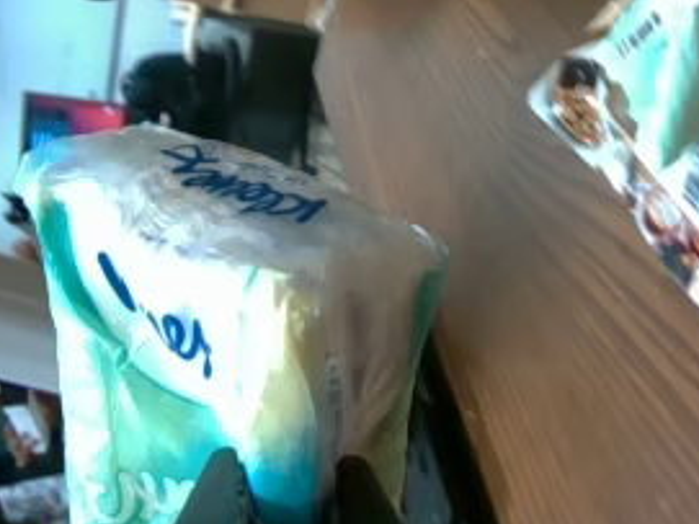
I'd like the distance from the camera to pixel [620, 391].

38.1 centimeters

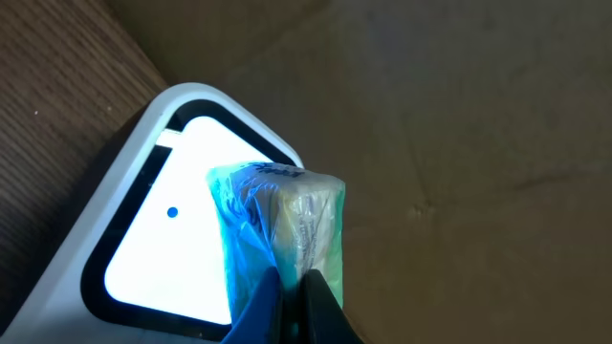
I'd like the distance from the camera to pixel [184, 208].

11.1 centimeters

